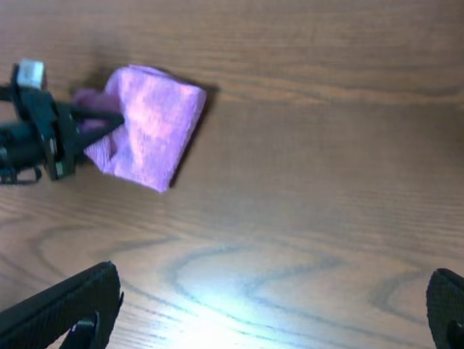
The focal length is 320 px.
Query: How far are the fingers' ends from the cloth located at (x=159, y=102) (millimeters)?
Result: Close to 355 millimeters.
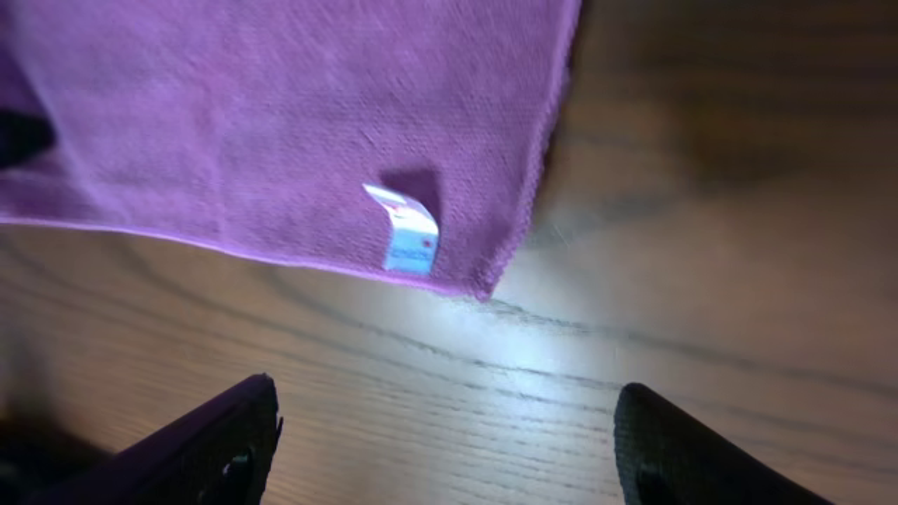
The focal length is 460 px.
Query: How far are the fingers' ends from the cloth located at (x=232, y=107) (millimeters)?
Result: Close to 157 millimeters.
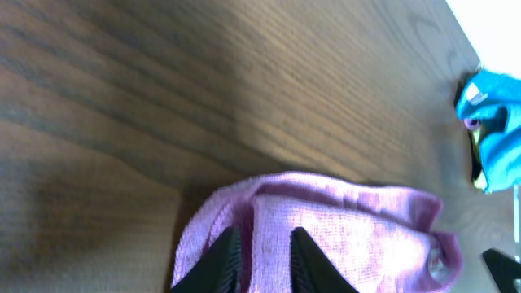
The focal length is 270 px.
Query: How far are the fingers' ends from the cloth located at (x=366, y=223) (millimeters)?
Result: Close to 143 millimeters.
